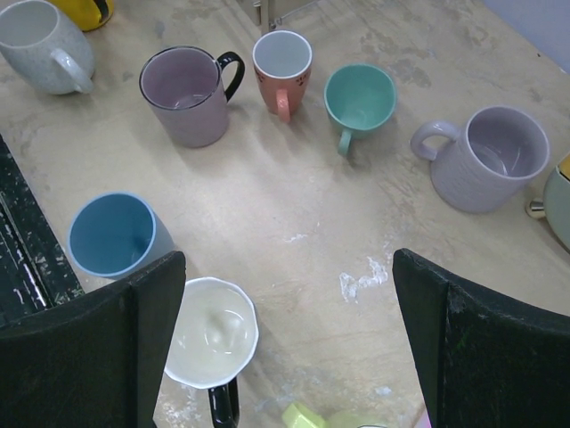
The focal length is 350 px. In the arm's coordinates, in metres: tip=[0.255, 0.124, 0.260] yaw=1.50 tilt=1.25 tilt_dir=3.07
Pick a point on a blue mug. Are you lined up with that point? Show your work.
Blue mug: at (118, 235)
Going straight down, the gripper lands at: (290, 313)
Error right in the picture ≈ -0.180 m
Error up in the picture ≈ 0.073 m
Picture right, in the arm's axes = (cos(yaw), sin(yaw)) = (cos(1.50), sin(1.50)) = (0.071, 0.997)
Picture up, in the arm's axes = (-sin(yaw), cos(yaw)) = (-0.997, 0.071)
Move = error right × picture right + error up × picture up = -0.180 × (0.071, 0.997) + 0.073 × (-0.997, 0.071) = (-0.086, -0.174) m
Goal = tip + move = (0.255, 0.124) + (-0.086, -0.174) = (0.169, -0.050) m
Length of the move = √((-0.086)² + (-0.174)²) = 0.194 m
Lined up (within 0.02 m)? 0.194 ≥ 0.02, so no
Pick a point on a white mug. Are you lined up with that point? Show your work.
White mug: at (44, 46)
Going straight down, the gripper lands at: (290, 313)
Error right in the picture ≈ -0.284 m
Error up in the picture ≈ 0.292 m
Picture right, in the arm's axes = (cos(yaw), sin(yaw)) = (cos(1.50), sin(1.50)) = (0.071, 0.997)
Picture up, in the arm's axes = (-sin(yaw), cos(yaw)) = (-0.997, 0.071)
Move = error right × picture right + error up × picture up = -0.284 × (0.071, 0.997) + 0.292 × (-0.997, 0.071) = (-0.311, -0.262) m
Goal = tip + move = (0.255, 0.124) + (-0.311, -0.262) = (-0.056, -0.138) m
Length of the move = √((-0.311)² + (-0.262)²) = 0.407 m
Lined up (within 0.02 m)? 0.407 ≥ 0.02, so no
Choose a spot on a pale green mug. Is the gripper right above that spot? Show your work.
Pale green mug: at (361, 94)
Going straight down, the gripper lands at: (290, 313)
Error right in the picture ≈ 0.093 m
Error up in the picture ≈ 0.269 m
Picture right, in the arm's axes = (cos(yaw), sin(yaw)) = (cos(1.50), sin(1.50)) = (0.071, 0.997)
Picture up, in the arm's axes = (-sin(yaw), cos(yaw)) = (-0.997, 0.071)
Move = error right × picture right + error up × picture up = 0.093 × (0.071, 0.997) + 0.269 × (-0.997, 0.071) = (-0.262, 0.112) m
Goal = tip + move = (0.255, 0.124) + (-0.262, 0.112) = (-0.007, 0.236) m
Length of the move = √((-0.262)² + 0.112²) = 0.285 m
Lined up (within 0.02 m)? 0.285 ≥ 0.02, so no
